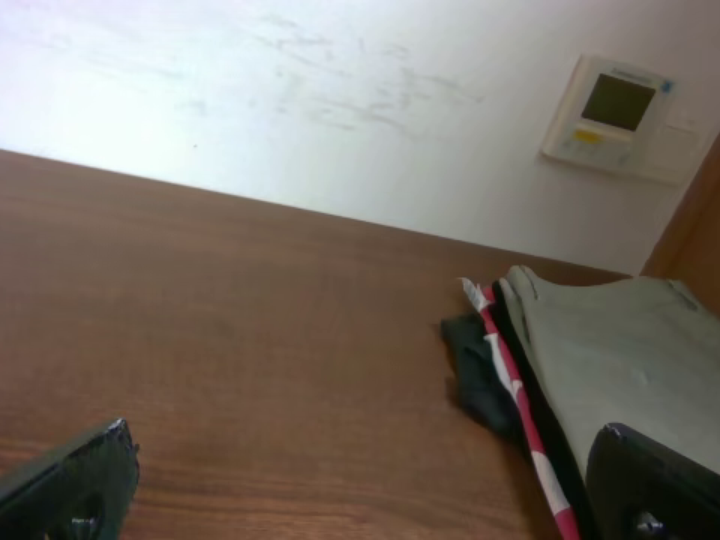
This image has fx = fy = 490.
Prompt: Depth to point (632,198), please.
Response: roughly 659 mm

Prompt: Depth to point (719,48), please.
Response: roughly 563 mm

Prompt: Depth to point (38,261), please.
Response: roughly 398 mm

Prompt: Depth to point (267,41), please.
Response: roughly 521 mm

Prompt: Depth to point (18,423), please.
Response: roughly 272 mm

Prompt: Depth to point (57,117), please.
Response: roughly 541 mm

